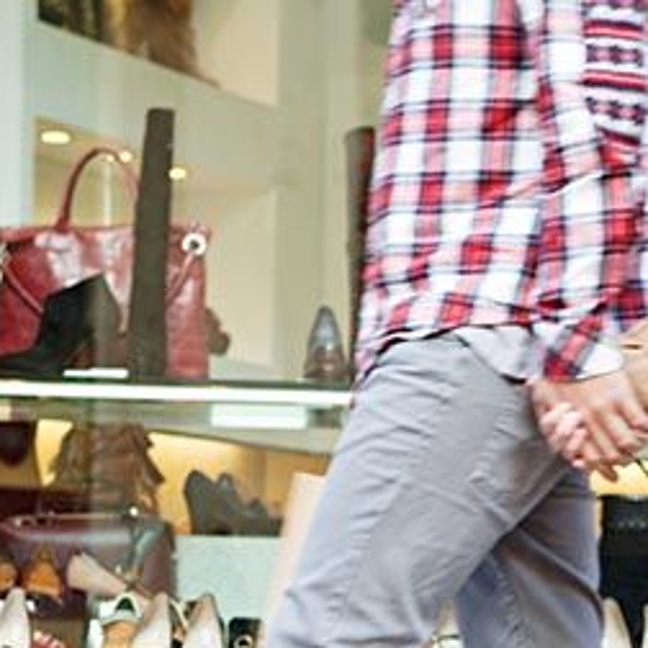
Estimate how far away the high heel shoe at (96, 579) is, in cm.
552.7
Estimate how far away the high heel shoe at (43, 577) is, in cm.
549.6
